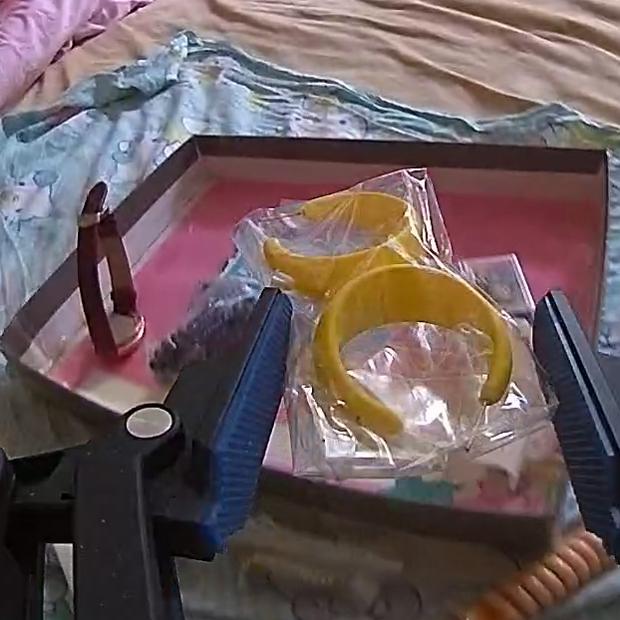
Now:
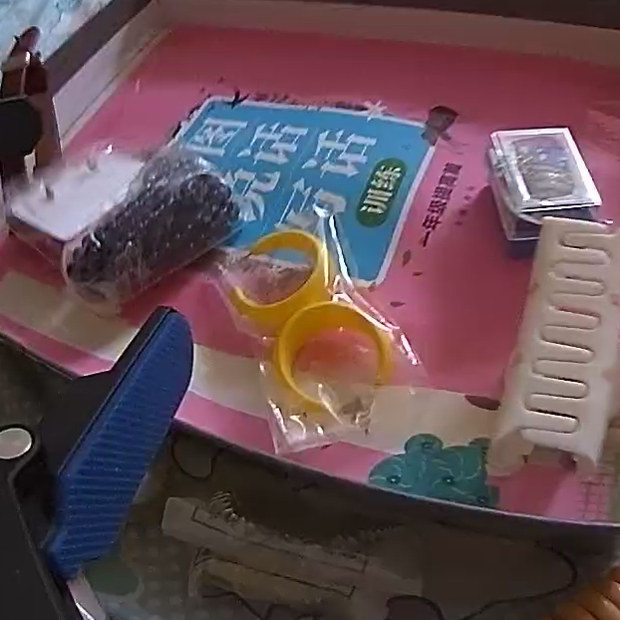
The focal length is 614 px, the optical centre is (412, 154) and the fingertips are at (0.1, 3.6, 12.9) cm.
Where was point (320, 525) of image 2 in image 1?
[332, 531]
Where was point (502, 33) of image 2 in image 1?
[477, 181]
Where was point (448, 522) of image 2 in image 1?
[424, 532]
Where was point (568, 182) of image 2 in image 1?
[514, 293]
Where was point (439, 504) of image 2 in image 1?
[411, 501]
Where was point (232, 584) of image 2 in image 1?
[270, 574]
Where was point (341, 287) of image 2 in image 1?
[358, 367]
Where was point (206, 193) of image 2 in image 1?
[252, 311]
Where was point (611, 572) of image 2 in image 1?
[539, 560]
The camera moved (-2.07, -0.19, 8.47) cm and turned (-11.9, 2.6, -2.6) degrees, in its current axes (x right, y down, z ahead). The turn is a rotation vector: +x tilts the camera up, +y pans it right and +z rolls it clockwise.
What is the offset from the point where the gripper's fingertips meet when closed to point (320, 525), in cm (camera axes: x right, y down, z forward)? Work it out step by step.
Match in image 1: (332, 531)
Lens distortion: too large to triangulate
Estimated depth ≈ 15.5 cm
Right of the camera ≈ -2.7 cm
Down from the camera ≈ 10.9 cm
Offset = (right, down, depth) − fingertips = (-2.7, 10.9, 15.5) − (0.1, 3.6, 12.9) = (-2.8, 7.3, 2.6) cm
If I closed now, would that point be between the fingertips? no
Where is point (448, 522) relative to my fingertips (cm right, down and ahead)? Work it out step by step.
Match in image 1: (424, 532)
Lens distortion: too large to triangulate
Estimated depth ≈ 14.3 cm
Right of the camera ≈ 0.9 cm
Down from the camera ≈ 9.9 cm
Offset = (right, down, depth) − fingertips = (0.9, 9.9, 14.3) − (0.1, 3.6, 12.9) = (0.8, 6.3, 1.4) cm
If I closed now, would that point be between the fingertips? no
